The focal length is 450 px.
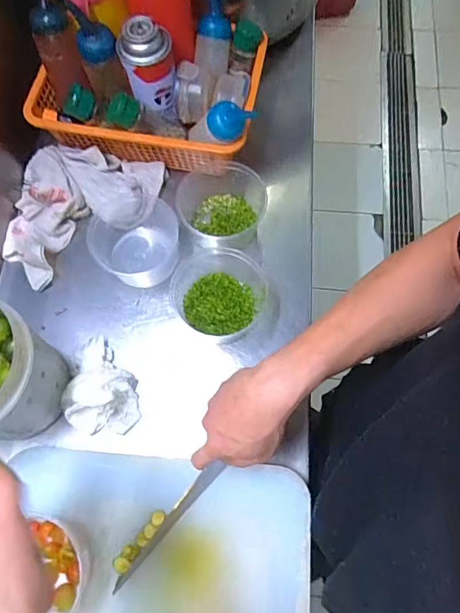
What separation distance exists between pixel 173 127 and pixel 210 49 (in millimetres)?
116

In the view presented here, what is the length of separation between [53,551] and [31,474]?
0.262 ft

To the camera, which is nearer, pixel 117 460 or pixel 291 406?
pixel 291 406

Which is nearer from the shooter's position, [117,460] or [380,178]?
[117,460]

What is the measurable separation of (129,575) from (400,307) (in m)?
0.382

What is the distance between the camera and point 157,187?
64.1 cm

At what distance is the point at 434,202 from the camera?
4.914 feet

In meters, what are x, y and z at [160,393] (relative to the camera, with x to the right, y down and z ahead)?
(-0.088, 0.109, 0.562)

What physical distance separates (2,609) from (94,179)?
50.5 cm

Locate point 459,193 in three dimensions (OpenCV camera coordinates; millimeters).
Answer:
(775, -381, 1505)

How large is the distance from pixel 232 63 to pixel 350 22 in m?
1.176

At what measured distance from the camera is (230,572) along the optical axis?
0.464 metres

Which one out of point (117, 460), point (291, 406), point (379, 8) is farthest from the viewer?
point (379, 8)

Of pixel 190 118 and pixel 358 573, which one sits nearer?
pixel 358 573

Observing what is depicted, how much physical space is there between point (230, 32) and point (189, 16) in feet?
0.236

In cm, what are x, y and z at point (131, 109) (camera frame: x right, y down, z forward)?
(-12.3, -24.7, 56.0)

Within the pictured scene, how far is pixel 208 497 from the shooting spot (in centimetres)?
49.5

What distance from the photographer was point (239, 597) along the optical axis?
0.452 meters

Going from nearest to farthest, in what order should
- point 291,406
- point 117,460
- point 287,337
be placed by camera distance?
point 291,406 → point 117,460 → point 287,337

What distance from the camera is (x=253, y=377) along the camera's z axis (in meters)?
0.417

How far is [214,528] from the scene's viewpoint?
483 millimetres

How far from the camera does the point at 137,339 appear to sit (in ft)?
1.886

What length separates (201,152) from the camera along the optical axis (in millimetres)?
572
